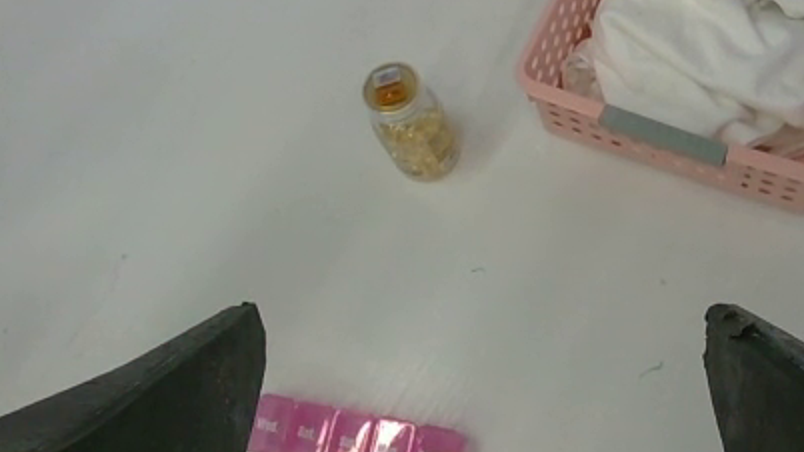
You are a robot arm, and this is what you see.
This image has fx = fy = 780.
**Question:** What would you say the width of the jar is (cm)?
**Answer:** 4.5 cm

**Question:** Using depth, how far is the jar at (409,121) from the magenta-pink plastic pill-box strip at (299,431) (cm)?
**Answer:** 21.2 cm

